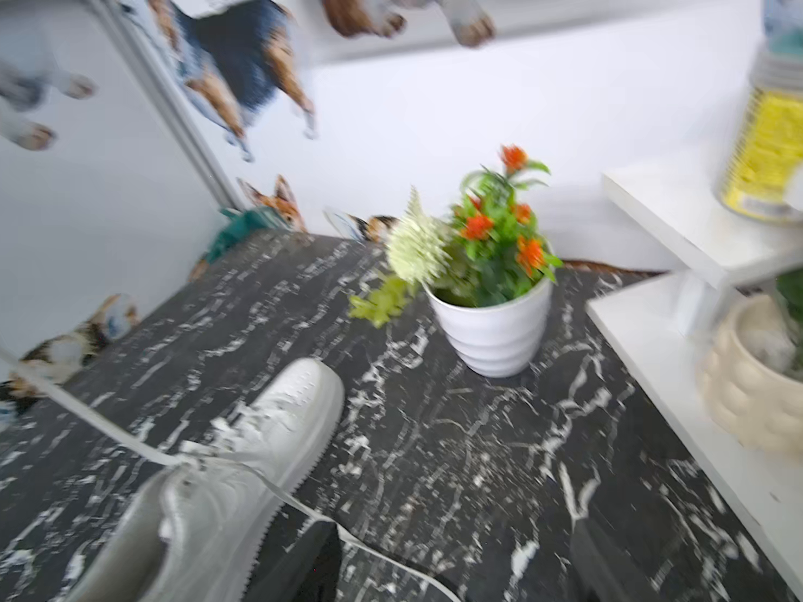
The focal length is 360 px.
which way from the sneaker is the gripper in the image, left or right? Answer in JSON.
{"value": "right"}
In the camera image, is the sneaker up or down from the white flower pot @ column 782, row 414? Answer in JSON.
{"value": "down"}
Using the white flower pot @ column 782, row 414 as the anchor, say whether the sneaker is right or left of it in the image. Answer in JSON.
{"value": "left"}
